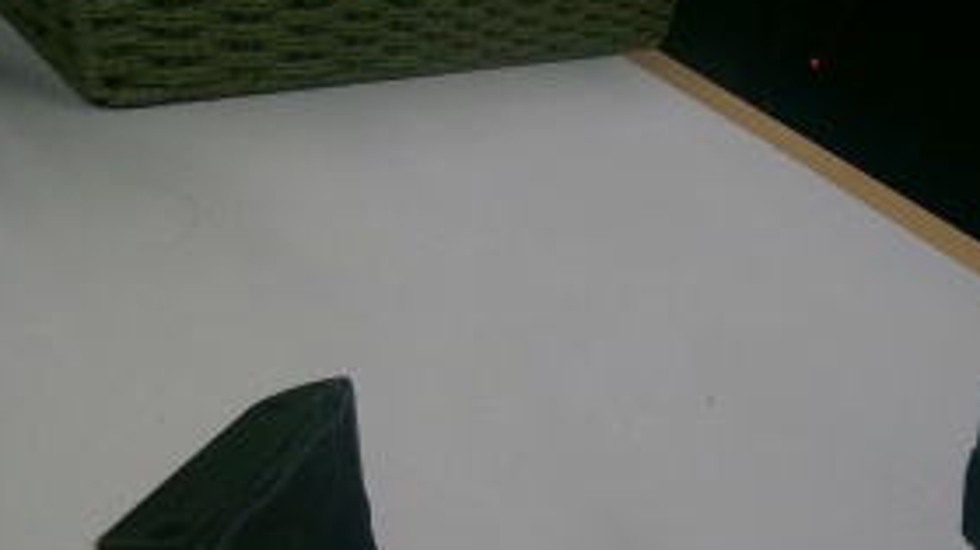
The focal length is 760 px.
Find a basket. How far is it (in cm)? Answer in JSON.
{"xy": [313, 15], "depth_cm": 34.5}
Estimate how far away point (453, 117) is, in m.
0.382
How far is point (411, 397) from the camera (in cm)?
23.5
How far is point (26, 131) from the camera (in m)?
0.281
